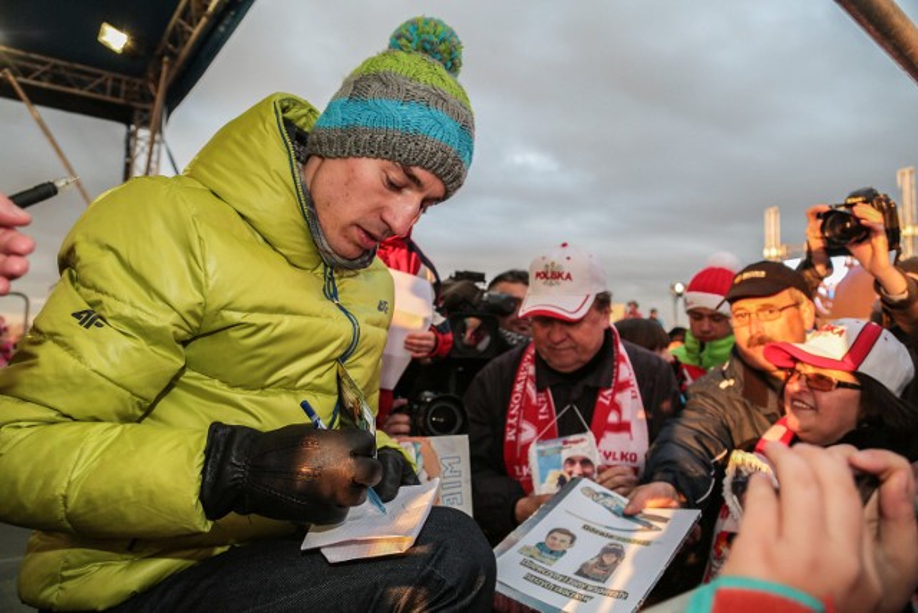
The maximum extent of the red and white cap @ [851, 352] is roughly 0.9 feet.
Seen from the camera, the red and white cap @ [851, 352] lies at a depth of 4.3 feet.
The camera sees the black leather glove @ [287, 473] at a depth of 2.7 feet.
